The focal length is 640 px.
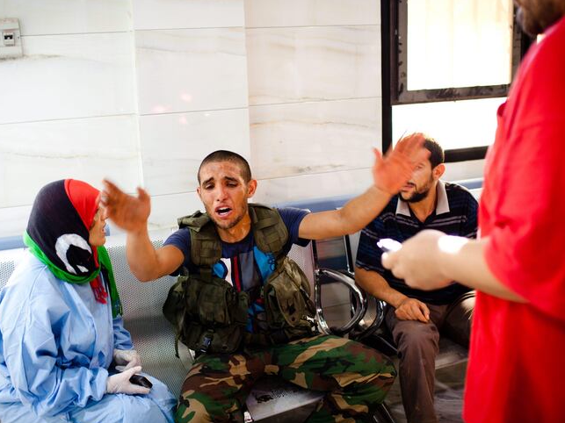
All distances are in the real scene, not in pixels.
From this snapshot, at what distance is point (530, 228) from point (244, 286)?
2.05m

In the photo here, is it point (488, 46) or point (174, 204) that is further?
point (488, 46)

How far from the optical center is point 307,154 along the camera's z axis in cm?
435

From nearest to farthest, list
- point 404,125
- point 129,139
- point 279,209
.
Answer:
point 279,209, point 129,139, point 404,125

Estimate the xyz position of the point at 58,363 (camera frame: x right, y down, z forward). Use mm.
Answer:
(-888, 604, 2492)

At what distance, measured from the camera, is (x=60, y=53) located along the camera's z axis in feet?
11.8

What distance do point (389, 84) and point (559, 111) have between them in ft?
11.6

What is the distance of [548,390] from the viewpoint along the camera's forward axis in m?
1.28

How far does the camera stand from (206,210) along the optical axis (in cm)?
306

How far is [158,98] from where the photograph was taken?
366 centimetres

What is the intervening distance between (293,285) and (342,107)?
1.75m

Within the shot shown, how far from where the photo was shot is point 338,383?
9.65 feet

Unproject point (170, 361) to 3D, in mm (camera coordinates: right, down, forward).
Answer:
(-584, 778, 3288)

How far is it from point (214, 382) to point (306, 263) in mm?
1006

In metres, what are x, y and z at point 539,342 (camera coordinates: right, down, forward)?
(0.50, 0.26, 1.26)

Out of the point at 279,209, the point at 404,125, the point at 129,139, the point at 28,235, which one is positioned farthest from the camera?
the point at 404,125

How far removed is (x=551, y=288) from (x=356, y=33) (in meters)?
3.50

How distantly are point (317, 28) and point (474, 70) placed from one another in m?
1.40

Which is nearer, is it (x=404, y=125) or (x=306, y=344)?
(x=306, y=344)

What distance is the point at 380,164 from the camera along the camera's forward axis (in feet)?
8.03

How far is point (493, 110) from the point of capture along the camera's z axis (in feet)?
16.6

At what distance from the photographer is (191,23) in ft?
12.0

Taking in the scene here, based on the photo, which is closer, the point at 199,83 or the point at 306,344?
the point at 306,344
